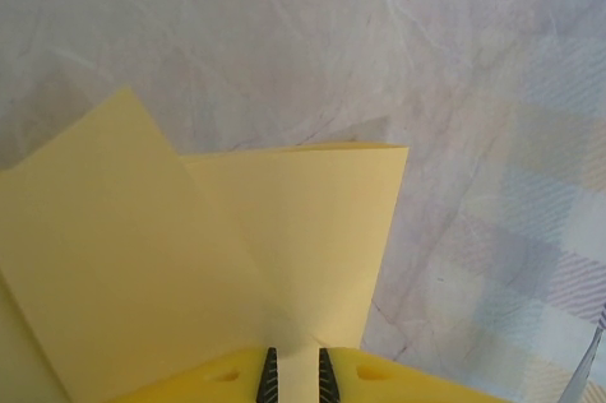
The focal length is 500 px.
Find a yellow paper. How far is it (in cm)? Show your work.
Position in the image: (137, 286)
Opposite edges: (36, 335), (220, 213)
Apparent size = sqrt((220 - 36)^2 + (335 - 213)^2) = 221 px
Physical size: about 2.8 cm
Depth = focal length * physical size / apparent size = 500 * 2.8 / 221 = 6.3 cm
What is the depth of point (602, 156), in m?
0.29
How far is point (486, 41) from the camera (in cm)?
12.9
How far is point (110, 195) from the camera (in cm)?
6.0
